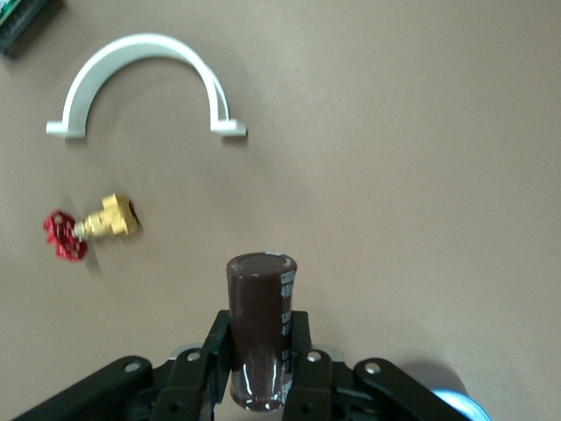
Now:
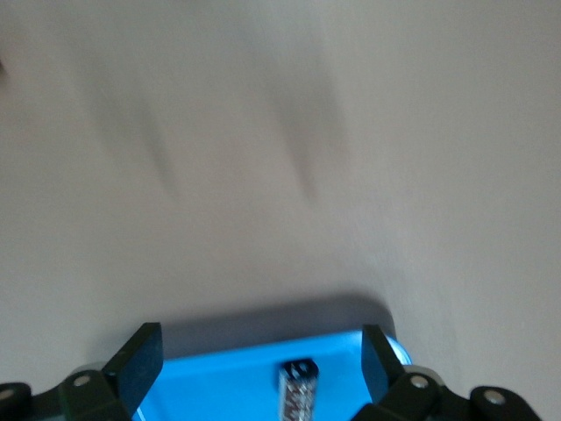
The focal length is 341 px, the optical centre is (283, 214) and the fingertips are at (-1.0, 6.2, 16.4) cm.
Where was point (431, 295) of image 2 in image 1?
[489, 351]
